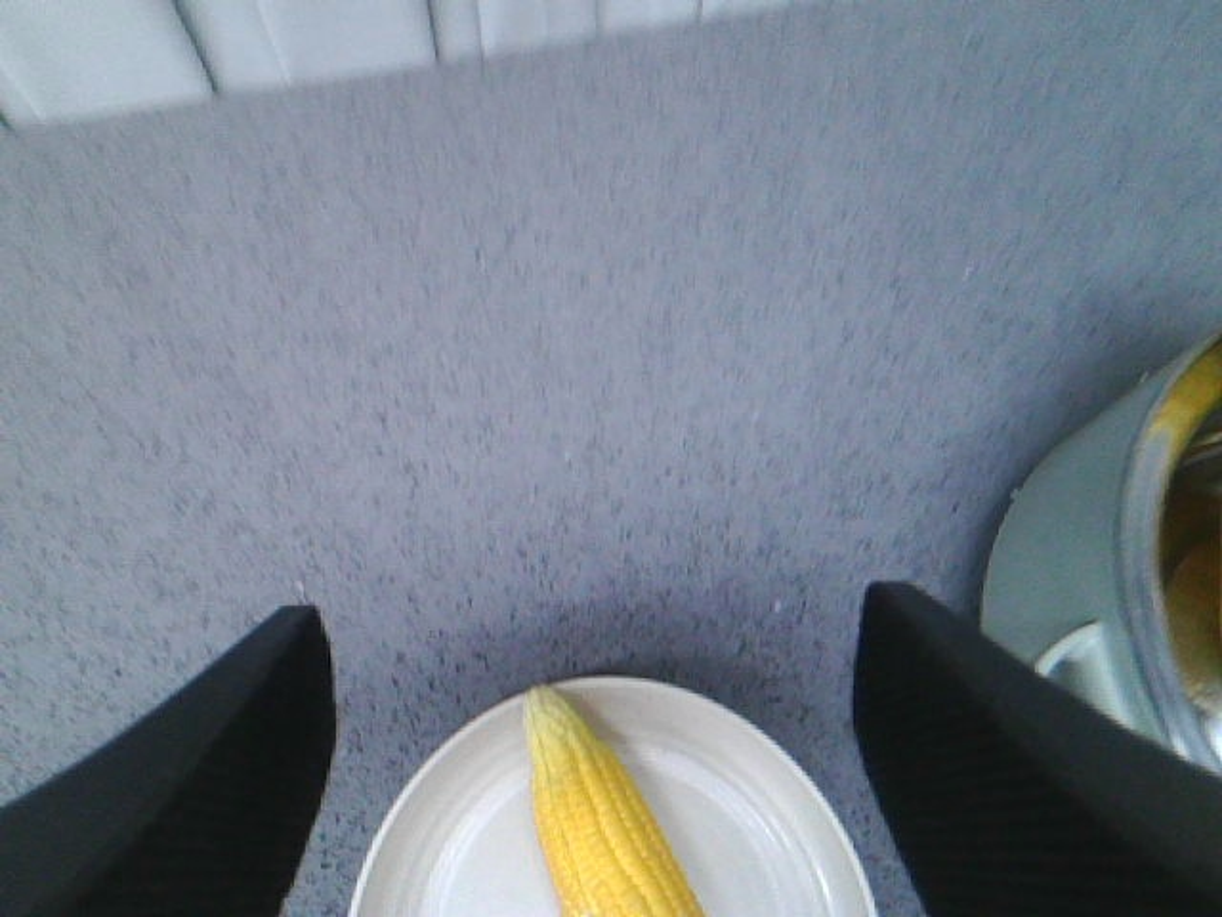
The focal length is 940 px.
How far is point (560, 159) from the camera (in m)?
0.535
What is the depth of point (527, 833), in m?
0.382
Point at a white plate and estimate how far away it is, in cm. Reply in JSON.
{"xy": [757, 835], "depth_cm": 37.8}
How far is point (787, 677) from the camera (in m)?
0.411
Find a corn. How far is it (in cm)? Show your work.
Pixel: (613, 868)
Edge pixels: (541, 840), (638, 791)
Apparent span = √((638 - 541)² + (840 - 791)²) = 109 px
Physical span ≈ 4.0 cm
Distance from the camera = focal length × physical span / apparent span = 940 × 4.0 / 109 = 34.5 cm
